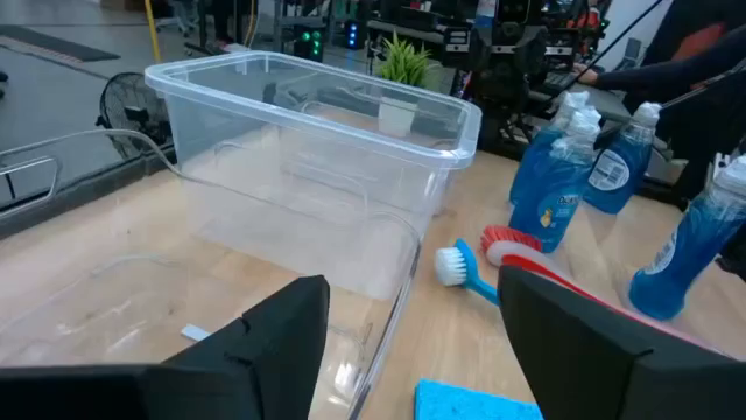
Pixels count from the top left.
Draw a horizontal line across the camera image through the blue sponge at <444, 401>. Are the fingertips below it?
No.
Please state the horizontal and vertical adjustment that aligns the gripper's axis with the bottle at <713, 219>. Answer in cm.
The alignment correction needed for the bottle at <713, 219> in gripper coordinates is 29.0cm to the right and 6.3cm down.
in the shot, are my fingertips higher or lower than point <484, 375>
In the shot, the fingertips appear higher than point <484, 375>.
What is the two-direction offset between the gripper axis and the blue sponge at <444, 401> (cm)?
The in-plane displacement from the gripper axis to the blue sponge at <444, 401> amounts to 3.4cm to the right and 14.2cm down.
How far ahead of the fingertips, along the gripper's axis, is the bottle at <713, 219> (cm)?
Measured along the approach axis, the fingertips are short of the bottle at <713, 219> by 21.5cm.
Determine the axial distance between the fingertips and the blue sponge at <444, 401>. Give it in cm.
In the gripper's forward direction, the gap from the tips to the blue sponge at <444, 401> measures 9.1cm.
